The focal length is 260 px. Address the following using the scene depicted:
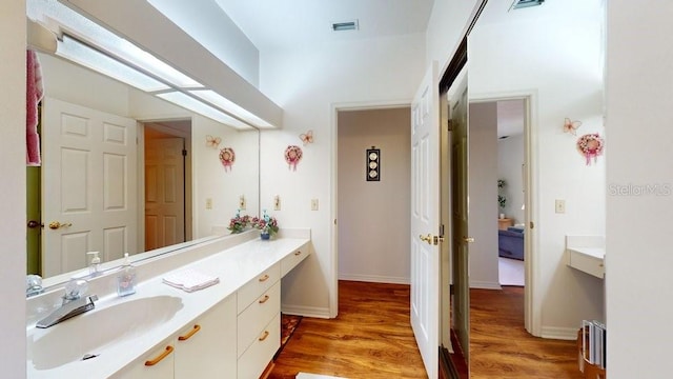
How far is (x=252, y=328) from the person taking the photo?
1513 millimetres

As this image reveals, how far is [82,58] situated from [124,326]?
117 cm

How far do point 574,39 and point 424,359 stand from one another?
6.45 ft

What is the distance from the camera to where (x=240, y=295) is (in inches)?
53.9

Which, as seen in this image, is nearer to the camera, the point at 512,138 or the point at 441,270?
the point at 512,138

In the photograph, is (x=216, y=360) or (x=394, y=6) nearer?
(x=216, y=360)

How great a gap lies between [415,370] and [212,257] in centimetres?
165

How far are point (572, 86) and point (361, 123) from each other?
311 centimetres

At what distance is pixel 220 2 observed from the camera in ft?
6.74

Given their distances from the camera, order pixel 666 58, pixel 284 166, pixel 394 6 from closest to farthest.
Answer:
pixel 666 58 < pixel 394 6 < pixel 284 166

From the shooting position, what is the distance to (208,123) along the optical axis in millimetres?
2162

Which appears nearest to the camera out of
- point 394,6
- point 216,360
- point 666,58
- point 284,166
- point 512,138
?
point 666,58

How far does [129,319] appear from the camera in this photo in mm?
1170

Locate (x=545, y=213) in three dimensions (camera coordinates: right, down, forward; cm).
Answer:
(52, 6, 66)

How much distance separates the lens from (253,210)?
2600mm

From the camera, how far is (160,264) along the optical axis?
5.06 feet

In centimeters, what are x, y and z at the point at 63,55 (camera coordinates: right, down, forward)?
(-113, -55, 108)

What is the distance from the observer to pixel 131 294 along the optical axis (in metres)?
1.27

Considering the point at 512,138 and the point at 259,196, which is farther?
the point at 259,196

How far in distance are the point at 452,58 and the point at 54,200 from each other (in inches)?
84.8

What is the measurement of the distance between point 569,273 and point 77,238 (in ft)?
6.11

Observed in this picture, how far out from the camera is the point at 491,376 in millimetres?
1074

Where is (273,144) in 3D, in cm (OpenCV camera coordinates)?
(-64, -46, 267)
